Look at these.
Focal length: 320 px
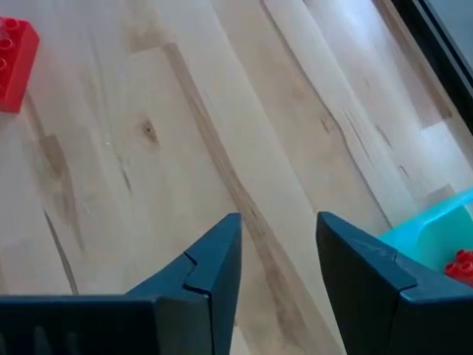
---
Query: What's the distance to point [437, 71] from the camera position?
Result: ~0.300 m
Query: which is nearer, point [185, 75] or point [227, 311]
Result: point [227, 311]
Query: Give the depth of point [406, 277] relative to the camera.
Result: ~0.063 m
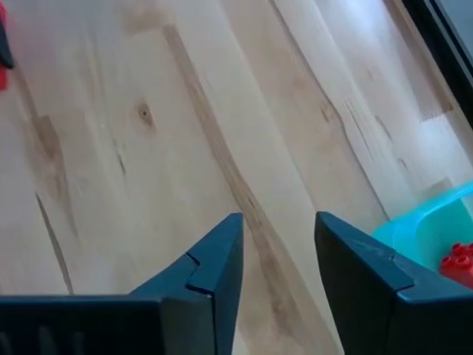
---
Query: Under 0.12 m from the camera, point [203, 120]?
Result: no
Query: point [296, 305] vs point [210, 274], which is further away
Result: point [296, 305]
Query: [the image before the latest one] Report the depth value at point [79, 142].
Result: ~0.233 m
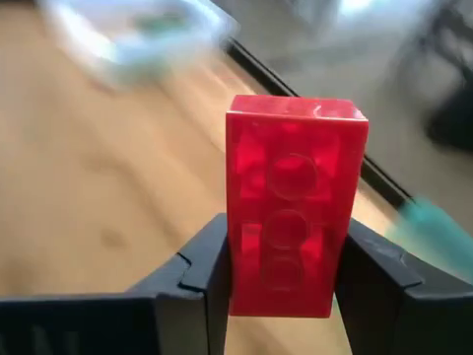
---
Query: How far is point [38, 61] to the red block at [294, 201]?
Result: ~0.398 m
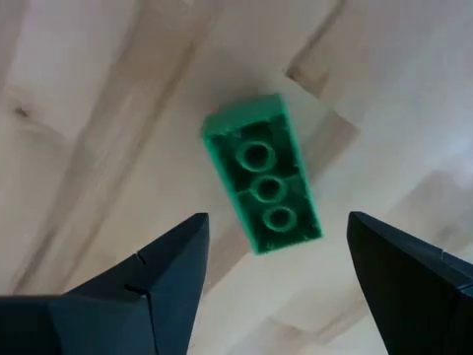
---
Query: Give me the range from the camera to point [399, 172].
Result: ~0.153 m
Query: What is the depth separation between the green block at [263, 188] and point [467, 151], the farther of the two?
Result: ~0.025 m
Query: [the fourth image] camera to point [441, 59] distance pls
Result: ~0.125 m
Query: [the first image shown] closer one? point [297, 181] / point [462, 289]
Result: point [462, 289]
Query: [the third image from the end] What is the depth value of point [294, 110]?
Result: ~0.259 m
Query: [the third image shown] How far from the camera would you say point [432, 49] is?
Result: ~2.390 m
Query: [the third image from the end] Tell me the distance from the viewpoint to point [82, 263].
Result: ~0.208 m
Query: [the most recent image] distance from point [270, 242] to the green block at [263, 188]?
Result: ~0.027 m
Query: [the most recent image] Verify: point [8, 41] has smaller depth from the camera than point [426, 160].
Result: yes
